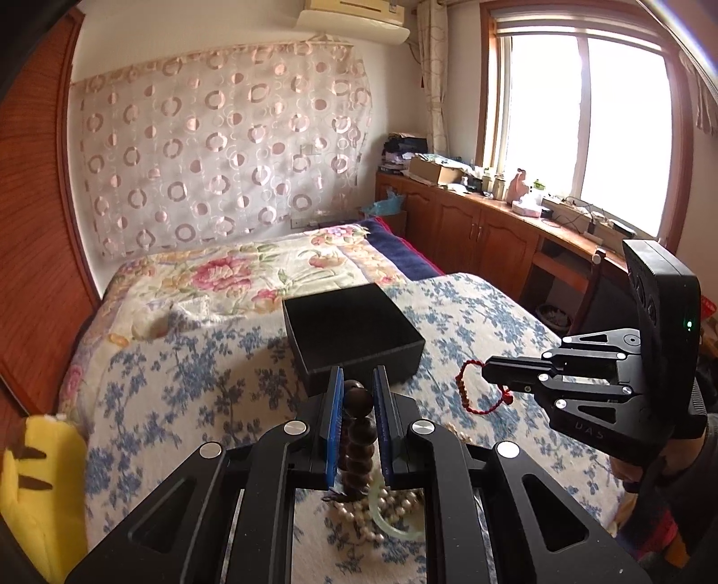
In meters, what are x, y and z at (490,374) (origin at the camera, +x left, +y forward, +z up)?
(-0.097, 0.181, -0.050)

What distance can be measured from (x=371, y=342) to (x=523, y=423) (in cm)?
21.9

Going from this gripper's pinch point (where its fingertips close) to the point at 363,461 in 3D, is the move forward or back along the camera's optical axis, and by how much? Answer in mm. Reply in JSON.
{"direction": "back", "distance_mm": 20}

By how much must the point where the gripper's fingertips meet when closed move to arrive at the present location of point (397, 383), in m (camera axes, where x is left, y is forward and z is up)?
(-0.044, 0.175, -0.054)

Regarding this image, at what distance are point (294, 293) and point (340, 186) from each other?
1449 millimetres

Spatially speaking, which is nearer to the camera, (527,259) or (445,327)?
(445,327)

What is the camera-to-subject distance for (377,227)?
58.98 inches

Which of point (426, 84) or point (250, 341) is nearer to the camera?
point (250, 341)

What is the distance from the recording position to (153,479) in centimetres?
17.2

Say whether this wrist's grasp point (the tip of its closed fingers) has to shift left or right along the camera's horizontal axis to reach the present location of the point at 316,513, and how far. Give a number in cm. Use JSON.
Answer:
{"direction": "left", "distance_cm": 3.5}

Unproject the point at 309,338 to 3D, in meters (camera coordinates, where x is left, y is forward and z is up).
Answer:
(0.063, 0.352, -0.042)

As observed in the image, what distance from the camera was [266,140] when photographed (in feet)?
5.426

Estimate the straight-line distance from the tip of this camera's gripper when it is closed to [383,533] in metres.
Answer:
0.154

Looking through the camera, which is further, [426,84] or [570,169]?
[426,84]

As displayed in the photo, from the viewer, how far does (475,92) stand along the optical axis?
1458 millimetres

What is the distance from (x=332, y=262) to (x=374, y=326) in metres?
0.852

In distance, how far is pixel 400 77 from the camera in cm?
173.9

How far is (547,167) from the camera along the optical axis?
132.4 cm

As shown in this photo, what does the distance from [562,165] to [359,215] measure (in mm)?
1563

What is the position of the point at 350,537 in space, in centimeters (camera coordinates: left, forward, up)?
(0.7, 16.4, -18.5)

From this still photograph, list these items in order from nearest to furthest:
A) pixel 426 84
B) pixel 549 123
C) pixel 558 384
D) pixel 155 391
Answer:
pixel 558 384 → pixel 155 391 → pixel 549 123 → pixel 426 84

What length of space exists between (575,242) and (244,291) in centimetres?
146.0

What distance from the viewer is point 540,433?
0.780 ft

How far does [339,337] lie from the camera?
1.191 ft

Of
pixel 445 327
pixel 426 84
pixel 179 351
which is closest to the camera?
pixel 179 351

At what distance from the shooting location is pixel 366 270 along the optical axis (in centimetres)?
113.8

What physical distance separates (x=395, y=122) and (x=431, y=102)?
0.395m
